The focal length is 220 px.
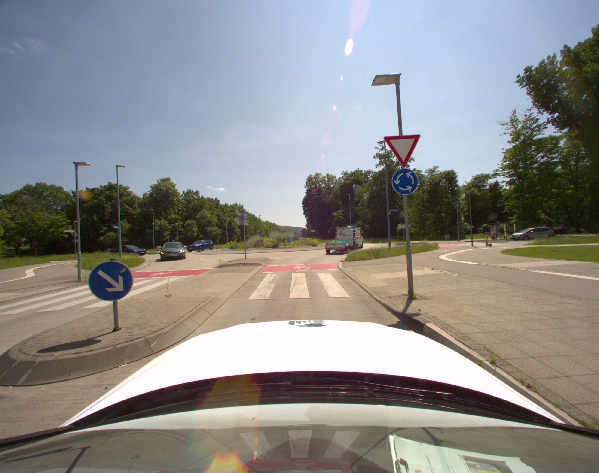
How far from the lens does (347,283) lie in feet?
22.9

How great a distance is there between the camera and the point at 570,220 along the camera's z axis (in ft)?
169

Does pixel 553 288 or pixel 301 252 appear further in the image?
pixel 301 252

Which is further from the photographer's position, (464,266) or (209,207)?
(209,207)

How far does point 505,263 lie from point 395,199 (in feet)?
130

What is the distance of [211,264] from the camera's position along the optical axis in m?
13.8

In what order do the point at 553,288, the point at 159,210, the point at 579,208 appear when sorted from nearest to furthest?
the point at 553,288 → the point at 579,208 → the point at 159,210

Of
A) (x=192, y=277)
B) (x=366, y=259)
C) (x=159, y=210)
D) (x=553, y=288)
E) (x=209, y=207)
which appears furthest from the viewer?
(x=209, y=207)

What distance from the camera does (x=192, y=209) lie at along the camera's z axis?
62174 millimetres

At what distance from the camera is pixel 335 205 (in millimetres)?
69081

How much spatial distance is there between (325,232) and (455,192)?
144ft

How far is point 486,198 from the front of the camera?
48928mm

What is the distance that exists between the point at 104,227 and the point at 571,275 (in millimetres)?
70770

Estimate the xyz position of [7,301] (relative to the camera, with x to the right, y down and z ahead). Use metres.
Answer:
(-9.11, 2.00, 6.89)

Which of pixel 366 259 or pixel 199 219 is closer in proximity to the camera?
pixel 366 259

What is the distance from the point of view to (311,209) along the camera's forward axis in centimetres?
6997

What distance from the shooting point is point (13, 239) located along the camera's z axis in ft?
143

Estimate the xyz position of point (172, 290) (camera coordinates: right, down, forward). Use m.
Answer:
(-3.76, 1.58, 6.44)

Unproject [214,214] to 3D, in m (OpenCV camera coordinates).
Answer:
(-25.98, -5.95, 64.96)

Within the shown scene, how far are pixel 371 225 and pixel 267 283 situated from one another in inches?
1822

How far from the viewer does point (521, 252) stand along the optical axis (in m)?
10.9

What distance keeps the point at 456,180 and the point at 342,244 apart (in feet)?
117

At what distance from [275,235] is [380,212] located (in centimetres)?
2653
